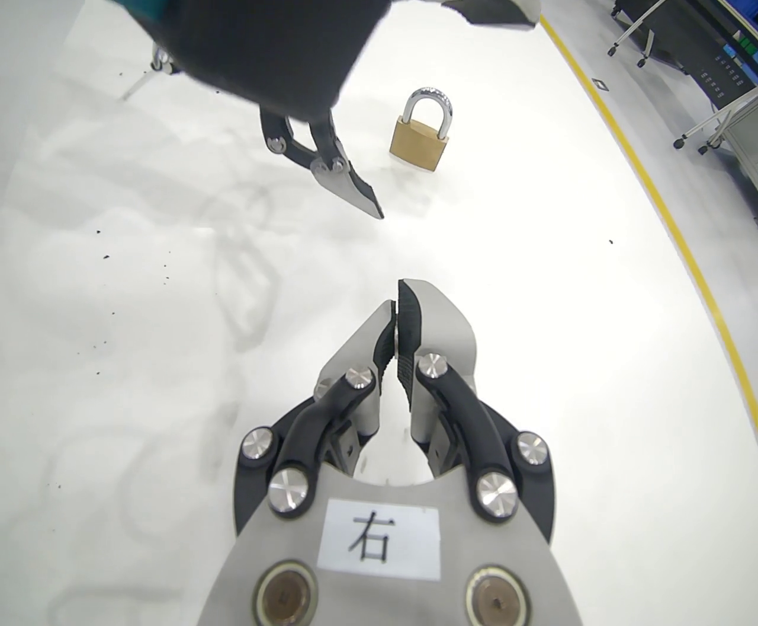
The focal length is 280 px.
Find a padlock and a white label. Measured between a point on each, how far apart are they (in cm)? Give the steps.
Padlock: pixel (420, 139), depth: about 23.0 cm
White label: pixel (380, 538), depth: about 4.9 cm
Gap across the image: about 17.7 cm
Depth gap = 23.0 - 4.9 = 18.1 cm
Straight-line distance = sqrt(gap across the image^2 + depth gap^2) = sqrt(17.7^2 + 18.1^2) = 25.3 cm
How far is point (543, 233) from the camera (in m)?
0.250
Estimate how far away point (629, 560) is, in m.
0.167
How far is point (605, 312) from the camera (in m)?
0.234
